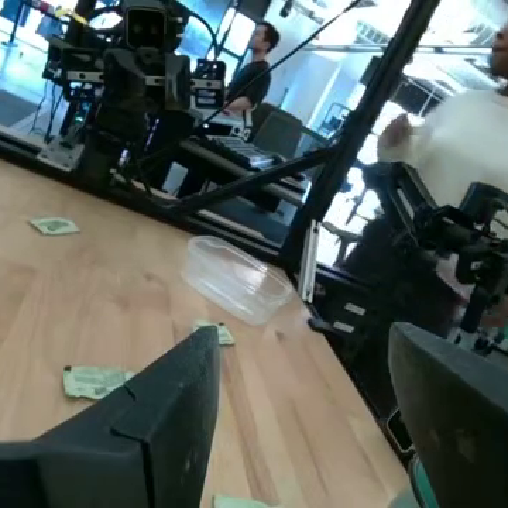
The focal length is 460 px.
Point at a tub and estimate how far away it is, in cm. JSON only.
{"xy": [239, 277], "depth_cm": 68.3}
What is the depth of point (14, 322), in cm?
36.9
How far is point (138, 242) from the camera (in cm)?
63.6
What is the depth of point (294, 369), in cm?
52.2
